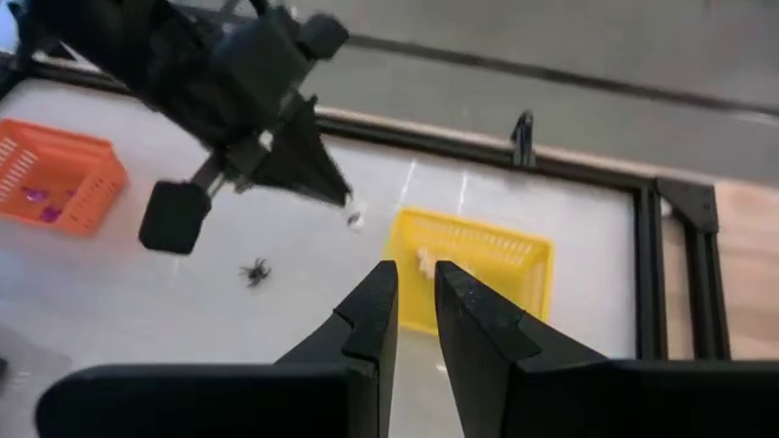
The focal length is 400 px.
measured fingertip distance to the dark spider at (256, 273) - 354 millimeters
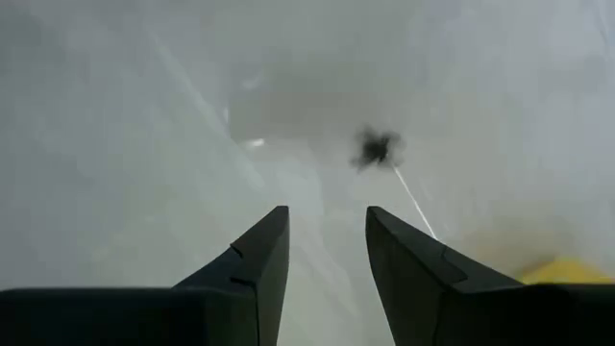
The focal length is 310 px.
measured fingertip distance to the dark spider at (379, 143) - 110 millimeters
